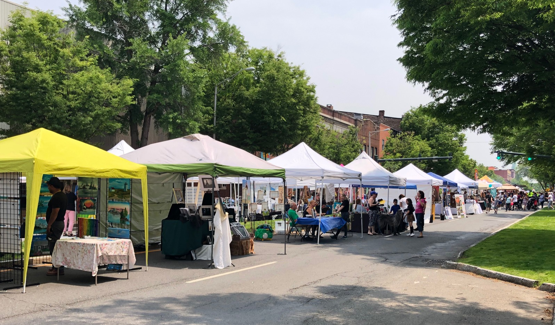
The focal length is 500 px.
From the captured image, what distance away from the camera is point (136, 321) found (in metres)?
6.66

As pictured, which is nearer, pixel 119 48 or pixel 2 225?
pixel 2 225

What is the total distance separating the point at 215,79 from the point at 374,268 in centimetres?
3009

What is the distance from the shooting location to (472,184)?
42094mm

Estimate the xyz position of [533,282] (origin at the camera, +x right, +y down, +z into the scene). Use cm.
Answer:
(521, 245, 1017)

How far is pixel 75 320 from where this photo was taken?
6684 millimetres

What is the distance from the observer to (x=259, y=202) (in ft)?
86.4

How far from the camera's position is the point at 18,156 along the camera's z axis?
858 centimetres

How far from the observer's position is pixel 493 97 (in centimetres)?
1605

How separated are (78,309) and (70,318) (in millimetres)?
542

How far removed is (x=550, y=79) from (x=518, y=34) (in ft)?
5.79

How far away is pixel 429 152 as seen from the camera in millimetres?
73250

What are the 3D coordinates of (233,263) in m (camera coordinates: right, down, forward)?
(-1.10, 2.51, 12.41)

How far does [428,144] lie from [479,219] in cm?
4451

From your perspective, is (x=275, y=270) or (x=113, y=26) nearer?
(x=275, y=270)

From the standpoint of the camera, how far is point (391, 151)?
73.1 m

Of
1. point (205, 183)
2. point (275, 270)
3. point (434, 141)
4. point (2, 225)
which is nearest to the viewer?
point (2, 225)

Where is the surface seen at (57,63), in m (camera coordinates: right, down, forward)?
(-10.43, -4.71, 23.70)

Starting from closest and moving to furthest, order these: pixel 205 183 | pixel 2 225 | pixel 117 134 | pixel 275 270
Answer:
pixel 2 225 → pixel 275 270 → pixel 205 183 → pixel 117 134

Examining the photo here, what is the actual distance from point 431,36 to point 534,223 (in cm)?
1647

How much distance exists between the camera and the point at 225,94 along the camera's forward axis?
40344mm

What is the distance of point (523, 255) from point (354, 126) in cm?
5800

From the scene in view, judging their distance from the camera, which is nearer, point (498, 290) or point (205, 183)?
point (498, 290)
